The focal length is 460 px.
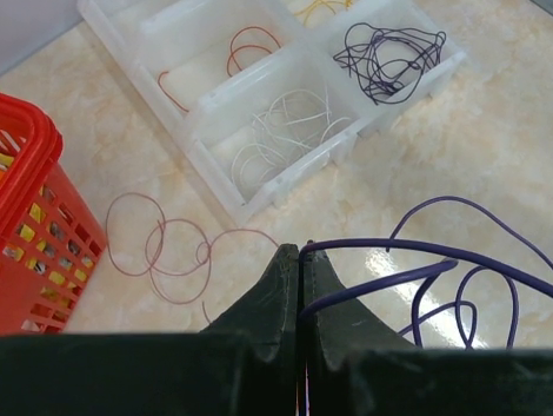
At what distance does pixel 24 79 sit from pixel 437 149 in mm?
527

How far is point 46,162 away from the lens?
0.306m

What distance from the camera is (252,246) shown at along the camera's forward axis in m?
0.521

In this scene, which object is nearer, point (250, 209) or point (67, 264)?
point (67, 264)

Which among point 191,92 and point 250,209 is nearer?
point 250,209

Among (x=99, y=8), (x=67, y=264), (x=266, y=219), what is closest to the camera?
(x=67, y=264)

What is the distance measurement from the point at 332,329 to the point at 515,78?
0.633m

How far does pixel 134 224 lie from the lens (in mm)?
529

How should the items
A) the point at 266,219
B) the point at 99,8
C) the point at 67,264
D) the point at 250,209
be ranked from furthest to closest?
the point at 99,8
the point at 266,219
the point at 250,209
the point at 67,264

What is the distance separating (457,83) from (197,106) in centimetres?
34.4

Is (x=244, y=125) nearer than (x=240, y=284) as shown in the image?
No

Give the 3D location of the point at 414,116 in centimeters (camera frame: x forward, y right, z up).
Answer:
(57.6, 17.7, 11.7)

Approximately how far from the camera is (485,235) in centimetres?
52.6

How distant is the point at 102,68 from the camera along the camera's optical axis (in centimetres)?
59.5

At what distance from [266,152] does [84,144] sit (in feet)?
0.720

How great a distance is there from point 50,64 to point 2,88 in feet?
0.209

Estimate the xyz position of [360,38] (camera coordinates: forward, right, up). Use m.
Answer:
(0.555, 0.104, 0.209)

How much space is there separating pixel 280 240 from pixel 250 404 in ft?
1.571

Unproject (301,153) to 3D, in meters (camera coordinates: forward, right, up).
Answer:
(0.552, 0.031, 0.065)

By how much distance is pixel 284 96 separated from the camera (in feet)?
1.820

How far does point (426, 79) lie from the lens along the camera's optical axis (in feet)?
1.644

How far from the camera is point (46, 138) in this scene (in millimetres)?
298

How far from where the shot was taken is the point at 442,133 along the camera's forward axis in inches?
22.36
